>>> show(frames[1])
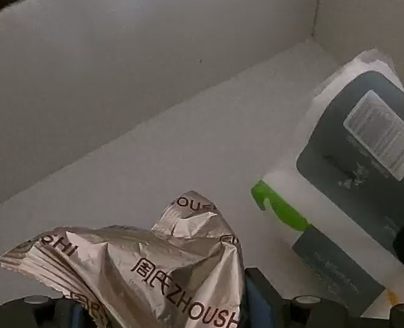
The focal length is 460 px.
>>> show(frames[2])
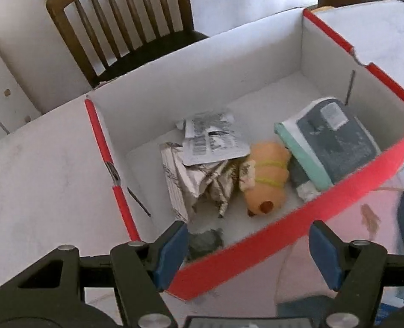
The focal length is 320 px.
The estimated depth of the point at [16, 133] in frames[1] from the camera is 20.9cm.
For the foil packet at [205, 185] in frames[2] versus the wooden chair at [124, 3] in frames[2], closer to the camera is the foil packet.
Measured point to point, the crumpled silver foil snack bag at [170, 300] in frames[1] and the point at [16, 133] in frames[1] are 12.5cm apart.
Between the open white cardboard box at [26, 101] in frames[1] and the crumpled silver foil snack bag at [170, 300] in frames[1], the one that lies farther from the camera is the open white cardboard box.
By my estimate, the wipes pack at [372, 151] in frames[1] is 16.0cm from the camera.
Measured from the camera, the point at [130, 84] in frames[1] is 23.3cm away.
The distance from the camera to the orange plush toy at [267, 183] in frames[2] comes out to 30.0cm.
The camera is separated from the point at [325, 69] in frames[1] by 29.0cm.
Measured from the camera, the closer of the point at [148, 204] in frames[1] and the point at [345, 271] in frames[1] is the point at [345, 271] in frames[1].
